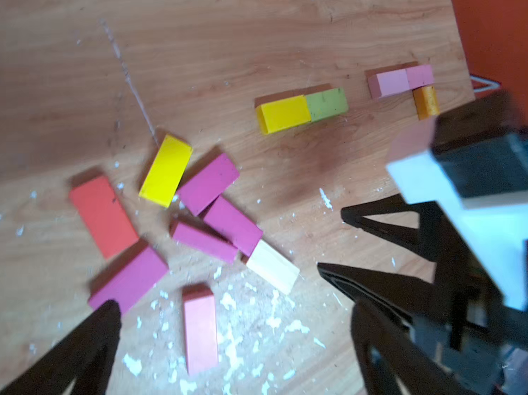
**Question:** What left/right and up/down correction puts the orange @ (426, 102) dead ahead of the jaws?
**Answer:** 284 mm to the right, then 22 mm up

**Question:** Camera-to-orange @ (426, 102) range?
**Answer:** 351 mm

